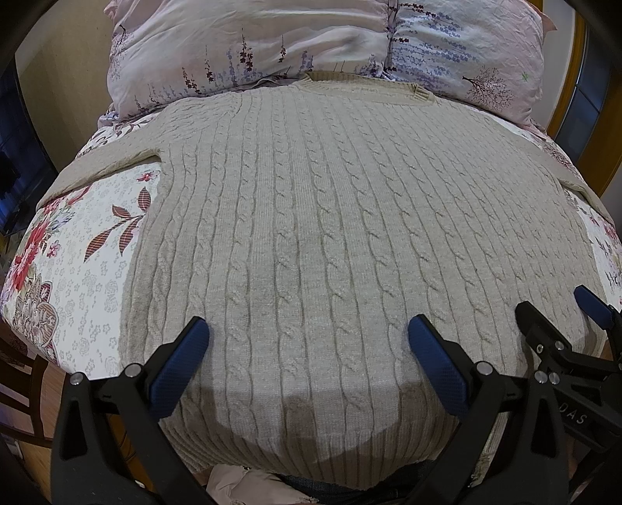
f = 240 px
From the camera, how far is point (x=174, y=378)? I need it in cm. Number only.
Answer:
7.1
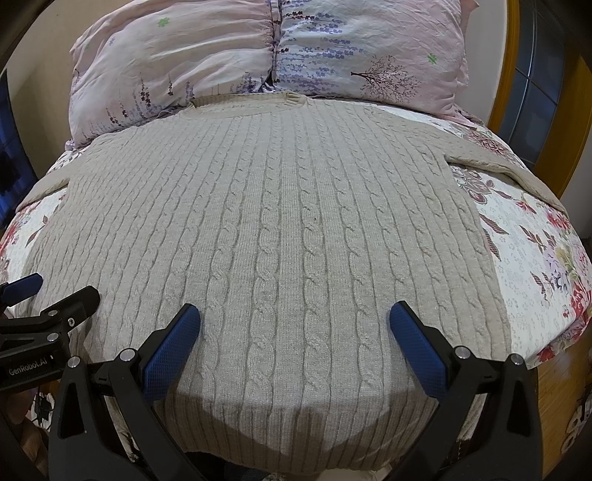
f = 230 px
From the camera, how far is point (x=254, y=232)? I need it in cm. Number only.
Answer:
14.6
